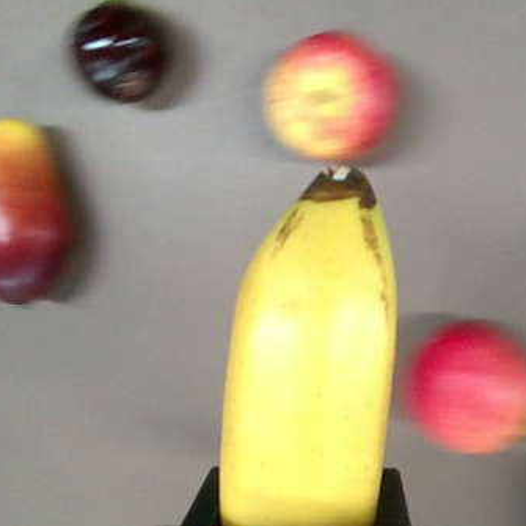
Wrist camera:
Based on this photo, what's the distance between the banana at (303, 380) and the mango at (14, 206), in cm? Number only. 33.4
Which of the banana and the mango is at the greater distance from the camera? mango
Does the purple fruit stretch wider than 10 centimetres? no
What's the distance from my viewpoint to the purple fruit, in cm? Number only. 35.6
